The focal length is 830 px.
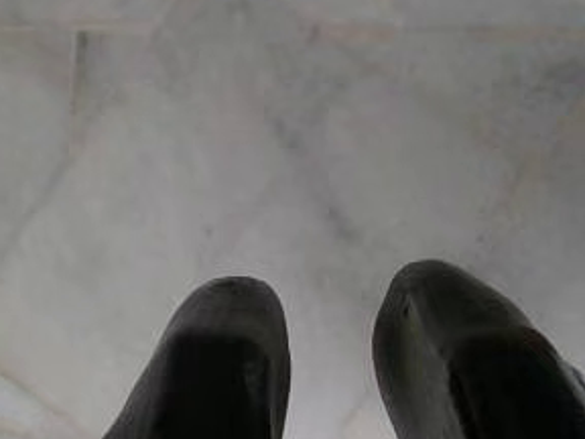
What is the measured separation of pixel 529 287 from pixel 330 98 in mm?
223

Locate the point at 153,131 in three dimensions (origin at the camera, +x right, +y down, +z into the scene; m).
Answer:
(-0.120, -0.075, 0.712)

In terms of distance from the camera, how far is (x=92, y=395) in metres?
0.71

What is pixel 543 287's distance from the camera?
659 mm

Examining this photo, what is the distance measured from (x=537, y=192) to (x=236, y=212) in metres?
0.25

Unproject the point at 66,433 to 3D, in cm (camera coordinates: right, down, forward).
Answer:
(-19.8, 18.8, 71.0)

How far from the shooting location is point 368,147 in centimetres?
68.5

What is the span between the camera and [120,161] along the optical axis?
0.71 metres

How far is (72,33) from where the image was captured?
0.73m

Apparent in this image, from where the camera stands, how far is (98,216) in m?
0.71

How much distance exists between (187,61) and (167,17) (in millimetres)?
44

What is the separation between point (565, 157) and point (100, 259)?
39.6cm

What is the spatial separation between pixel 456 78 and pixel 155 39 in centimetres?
25.8

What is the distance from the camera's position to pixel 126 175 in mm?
713

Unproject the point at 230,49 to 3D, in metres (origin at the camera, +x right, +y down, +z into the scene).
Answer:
(-0.053, -0.144, 0.706)

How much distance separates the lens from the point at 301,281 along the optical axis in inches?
27.07

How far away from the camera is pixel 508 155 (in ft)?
2.19

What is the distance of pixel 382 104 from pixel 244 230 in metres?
0.15
